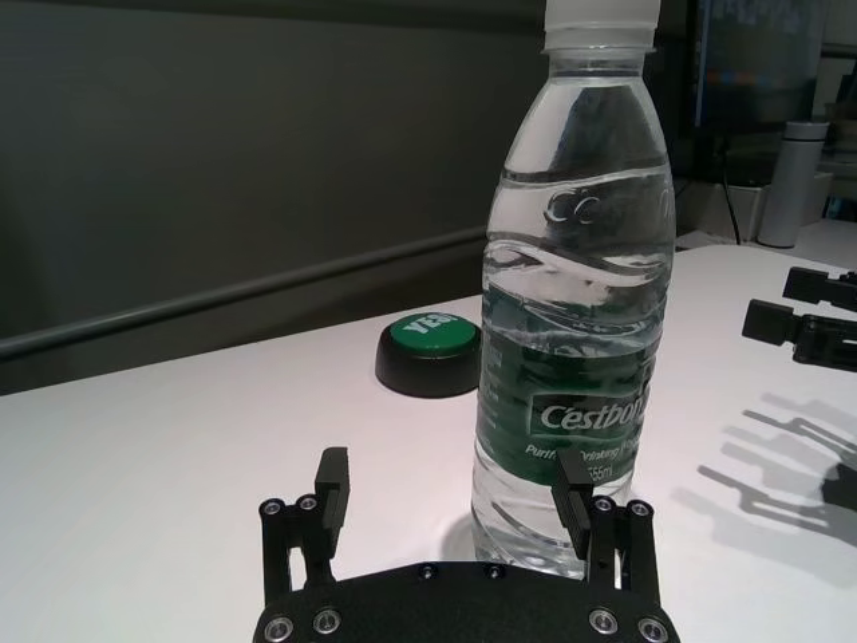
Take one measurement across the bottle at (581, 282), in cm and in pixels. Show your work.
Physical size ≈ 6.1 cm
Opposite edges: (484, 269), (665, 295)
Apparent size = √((665 - 484)² + (295 - 269)²) = 183 px
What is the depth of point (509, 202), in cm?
17.3
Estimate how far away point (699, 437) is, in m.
0.335
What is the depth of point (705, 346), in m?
0.455
